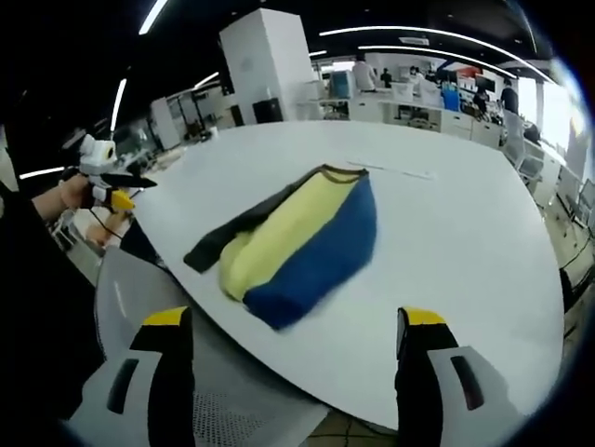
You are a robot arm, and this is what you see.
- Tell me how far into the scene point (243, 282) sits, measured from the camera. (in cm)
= 30.9
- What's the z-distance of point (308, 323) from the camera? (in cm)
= 25.1
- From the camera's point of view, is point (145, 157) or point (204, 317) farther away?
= point (145, 157)
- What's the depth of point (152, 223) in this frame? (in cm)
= 57.8
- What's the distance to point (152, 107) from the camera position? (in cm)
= 409.3
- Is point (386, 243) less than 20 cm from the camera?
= no
